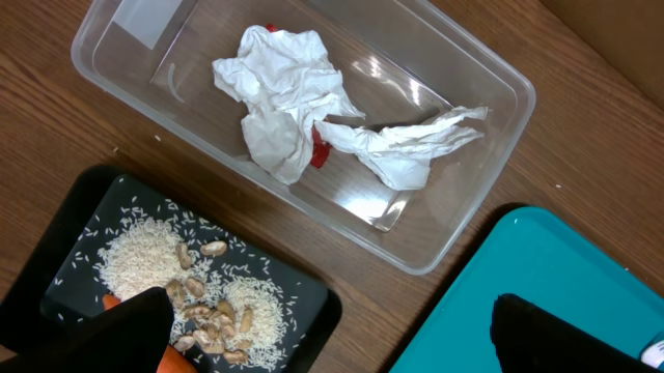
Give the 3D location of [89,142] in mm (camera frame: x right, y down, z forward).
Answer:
(-239, -45, 327)

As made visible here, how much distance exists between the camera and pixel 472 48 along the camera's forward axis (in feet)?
0.868

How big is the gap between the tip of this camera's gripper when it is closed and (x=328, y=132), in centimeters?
22.9

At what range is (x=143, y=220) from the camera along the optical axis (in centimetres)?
33.3

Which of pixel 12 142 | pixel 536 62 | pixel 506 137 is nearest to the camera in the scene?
pixel 506 137

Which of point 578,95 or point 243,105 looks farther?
point 578,95

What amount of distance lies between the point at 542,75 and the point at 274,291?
1.249 feet

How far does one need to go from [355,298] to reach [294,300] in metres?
0.067

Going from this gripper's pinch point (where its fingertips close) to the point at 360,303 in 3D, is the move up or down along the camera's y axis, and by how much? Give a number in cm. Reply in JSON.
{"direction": "down", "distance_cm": 9.3}

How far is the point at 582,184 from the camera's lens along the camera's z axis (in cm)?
39.2

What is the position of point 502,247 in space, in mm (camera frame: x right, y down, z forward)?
(192, 68, 383)

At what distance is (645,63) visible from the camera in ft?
1.170

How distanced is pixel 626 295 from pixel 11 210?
0.682 metres

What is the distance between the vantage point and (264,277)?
35.1 cm

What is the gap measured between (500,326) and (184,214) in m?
0.313

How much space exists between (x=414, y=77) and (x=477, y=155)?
11.0 centimetres

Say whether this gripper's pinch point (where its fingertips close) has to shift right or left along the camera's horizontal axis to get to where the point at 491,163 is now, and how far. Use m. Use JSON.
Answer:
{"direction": "right", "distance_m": 0.132}

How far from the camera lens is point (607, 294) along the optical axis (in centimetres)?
40.4

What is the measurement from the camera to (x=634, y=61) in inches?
14.28

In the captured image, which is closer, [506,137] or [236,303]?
[506,137]

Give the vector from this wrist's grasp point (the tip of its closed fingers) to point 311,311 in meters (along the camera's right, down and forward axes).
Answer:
(-0.023, 0.099, 0.265)

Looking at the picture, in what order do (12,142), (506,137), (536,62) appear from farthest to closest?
(536,62) > (12,142) > (506,137)

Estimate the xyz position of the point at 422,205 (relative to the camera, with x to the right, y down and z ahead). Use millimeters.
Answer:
(97, 20, 371)

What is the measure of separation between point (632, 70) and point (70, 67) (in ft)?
1.942

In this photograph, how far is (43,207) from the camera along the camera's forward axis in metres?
0.326

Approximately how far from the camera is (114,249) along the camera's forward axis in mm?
330
